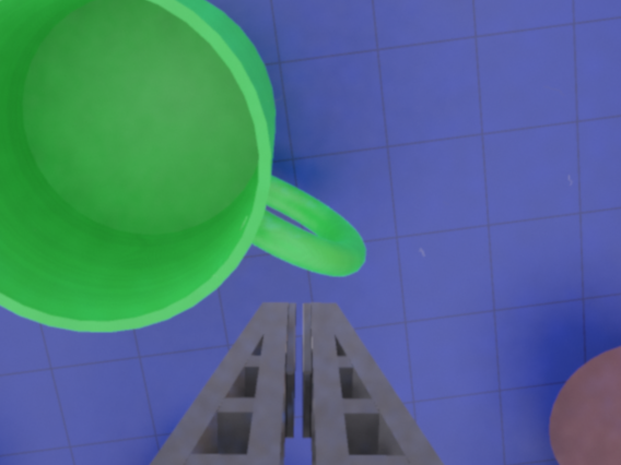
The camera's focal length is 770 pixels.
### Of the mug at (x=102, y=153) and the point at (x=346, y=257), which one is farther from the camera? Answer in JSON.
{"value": "mug at (x=102, y=153)"}

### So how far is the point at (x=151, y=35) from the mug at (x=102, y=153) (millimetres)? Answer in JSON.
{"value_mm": 45}

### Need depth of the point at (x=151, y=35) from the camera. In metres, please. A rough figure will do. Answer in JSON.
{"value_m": 0.26}

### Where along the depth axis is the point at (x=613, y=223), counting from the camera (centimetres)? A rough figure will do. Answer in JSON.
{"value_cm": 29}

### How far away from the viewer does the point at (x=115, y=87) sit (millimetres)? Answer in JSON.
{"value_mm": 267}

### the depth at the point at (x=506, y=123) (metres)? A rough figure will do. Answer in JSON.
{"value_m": 0.28}

